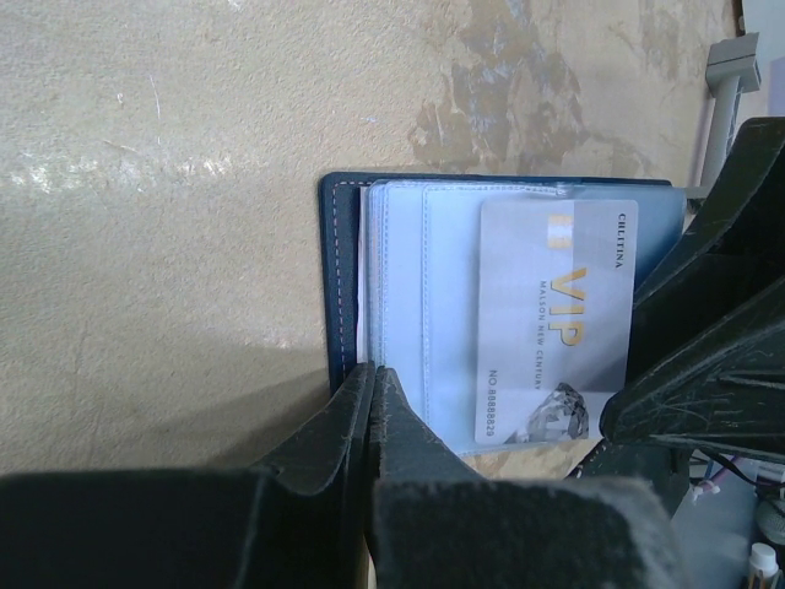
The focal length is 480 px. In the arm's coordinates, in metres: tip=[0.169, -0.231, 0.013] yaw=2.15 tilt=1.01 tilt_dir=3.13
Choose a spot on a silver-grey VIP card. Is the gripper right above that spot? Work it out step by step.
Silver-grey VIP card: at (557, 258)
Going straight down, the gripper lands at: (361, 374)
Offset right in the image ~ 0.053 m
Offset up in the image ~ 0.038 m
Image right, in the arm's axes = (cos(yaw), sin(yaw)) = (cos(2.15), sin(2.15)) = (-0.547, 0.837)
Image up, in the arm's axes = (-sin(yaw), cos(yaw)) = (-0.837, -0.547)
Move = offset right * image right + offset up * image up = 0.053 * (-0.547, 0.837) + 0.038 * (-0.837, -0.547) = (-0.061, 0.024) m
New position = tip + move = (0.169, -0.231) + (-0.061, 0.024) = (0.108, -0.207) m
Length of the move = sqrt((-0.061)**2 + 0.024**2) = 0.066 m
Lined up (within 0.02 m)? 0.066 >= 0.02, so no
